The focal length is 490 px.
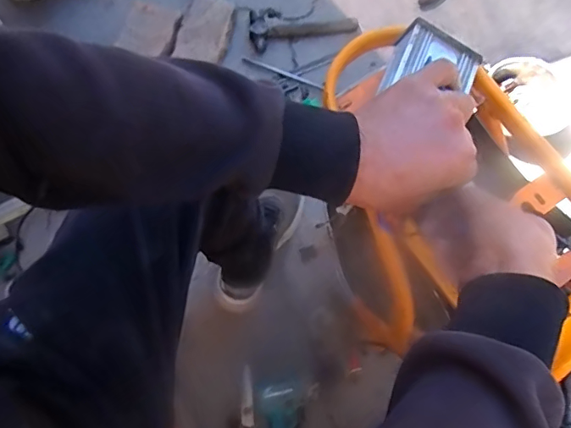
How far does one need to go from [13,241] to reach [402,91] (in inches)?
34.04

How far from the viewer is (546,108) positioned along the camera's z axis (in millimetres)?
1061

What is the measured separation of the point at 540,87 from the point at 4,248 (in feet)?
3.804

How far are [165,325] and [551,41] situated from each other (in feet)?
3.758

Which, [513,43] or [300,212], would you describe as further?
[513,43]

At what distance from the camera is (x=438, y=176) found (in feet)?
1.121

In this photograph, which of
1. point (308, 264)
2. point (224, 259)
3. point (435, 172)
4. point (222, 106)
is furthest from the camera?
point (308, 264)

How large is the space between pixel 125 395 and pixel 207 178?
0.295m

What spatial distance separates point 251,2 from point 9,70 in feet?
3.446

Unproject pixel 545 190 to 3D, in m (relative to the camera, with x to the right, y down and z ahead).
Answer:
(0.235, -0.021, 0.448)

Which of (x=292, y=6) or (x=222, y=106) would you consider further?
(x=292, y=6)

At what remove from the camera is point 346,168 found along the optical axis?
33.5 centimetres

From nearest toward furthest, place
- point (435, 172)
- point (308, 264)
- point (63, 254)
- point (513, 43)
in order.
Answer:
1. point (435, 172)
2. point (63, 254)
3. point (308, 264)
4. point (513, 43)

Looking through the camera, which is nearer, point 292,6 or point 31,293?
point 31,293

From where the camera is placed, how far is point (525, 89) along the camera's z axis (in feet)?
3.564

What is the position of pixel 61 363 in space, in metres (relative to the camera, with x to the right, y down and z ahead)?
(-0.216, 0.144, 0.470)

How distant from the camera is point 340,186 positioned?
0.337m

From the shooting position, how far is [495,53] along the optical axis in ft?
3.749

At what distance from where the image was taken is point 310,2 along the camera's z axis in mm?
1206

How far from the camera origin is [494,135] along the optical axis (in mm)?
488

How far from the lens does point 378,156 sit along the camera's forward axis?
0.330 m

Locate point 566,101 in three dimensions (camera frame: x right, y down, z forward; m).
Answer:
(0.612, -0.246, 1.083)

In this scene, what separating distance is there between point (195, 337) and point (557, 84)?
940mm
